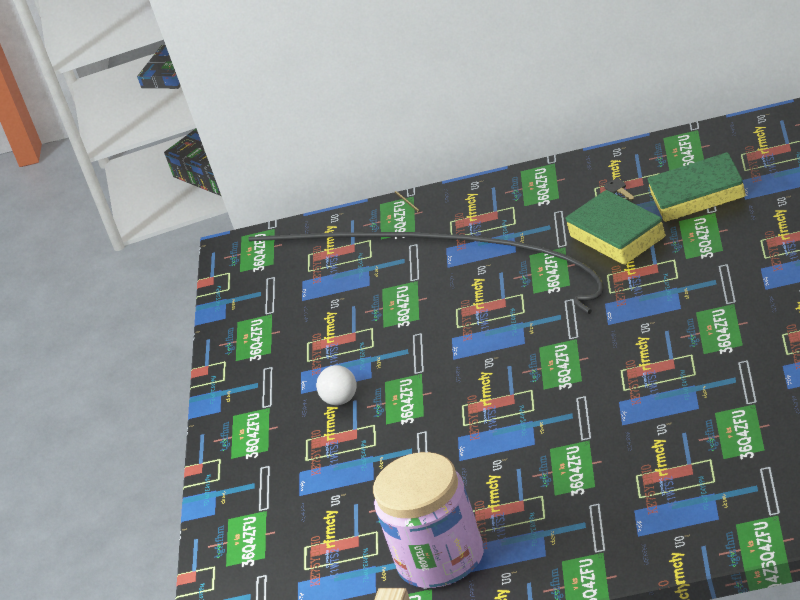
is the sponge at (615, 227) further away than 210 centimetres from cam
Yes
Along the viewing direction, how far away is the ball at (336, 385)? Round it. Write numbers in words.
Two hundred eighty-three centimetres
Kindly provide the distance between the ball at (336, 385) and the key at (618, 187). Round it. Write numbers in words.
Forty-four centimetres
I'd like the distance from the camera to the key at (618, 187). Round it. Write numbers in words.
Three hundred four centimetres
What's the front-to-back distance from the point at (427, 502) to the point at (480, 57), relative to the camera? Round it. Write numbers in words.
Eighty centimetres
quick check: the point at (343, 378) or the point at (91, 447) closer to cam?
The point at (343, 378)
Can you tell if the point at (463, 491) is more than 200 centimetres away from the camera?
Yes
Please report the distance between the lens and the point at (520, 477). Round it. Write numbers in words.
Two hundred sixty-nine centimetres
